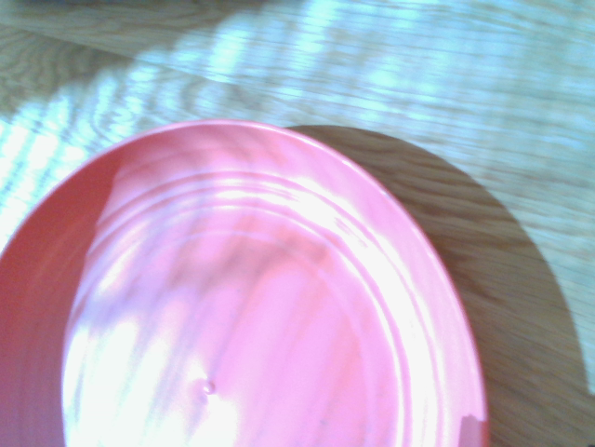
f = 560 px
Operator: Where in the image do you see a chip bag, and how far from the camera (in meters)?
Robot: I'd need a view that shows the chip bag, and this one doesn't.
Operator: How far away does the plate at pixel 243,306 sit from the point where this was shot?
Robot: 0.225 meters
